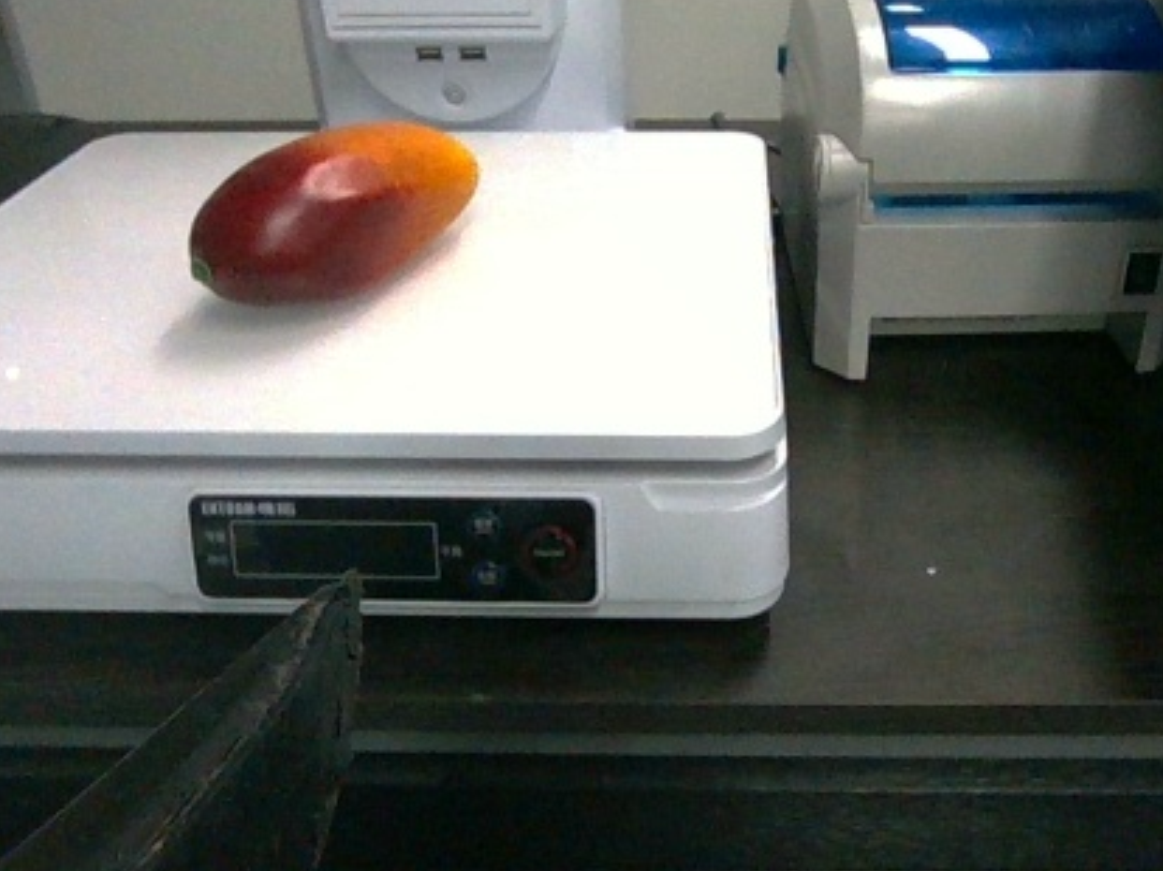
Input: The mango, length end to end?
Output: 10.8 cm.
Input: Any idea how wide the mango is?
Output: 6.2 cm.
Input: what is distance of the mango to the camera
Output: 39.9 cm.
